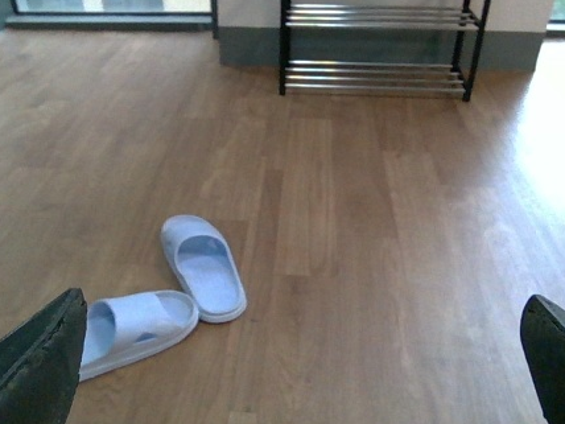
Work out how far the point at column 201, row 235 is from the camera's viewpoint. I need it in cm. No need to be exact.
85 cm
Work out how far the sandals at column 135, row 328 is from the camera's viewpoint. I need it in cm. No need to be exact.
67 cm
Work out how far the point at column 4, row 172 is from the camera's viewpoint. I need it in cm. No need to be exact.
109 cm
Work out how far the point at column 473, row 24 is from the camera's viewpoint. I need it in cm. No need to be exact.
146 cm
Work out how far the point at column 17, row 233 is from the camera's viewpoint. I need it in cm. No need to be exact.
92 cm
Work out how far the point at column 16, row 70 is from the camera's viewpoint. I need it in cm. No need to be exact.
160 cm
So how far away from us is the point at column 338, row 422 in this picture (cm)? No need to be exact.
65 cm
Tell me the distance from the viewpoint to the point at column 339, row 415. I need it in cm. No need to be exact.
66 cm
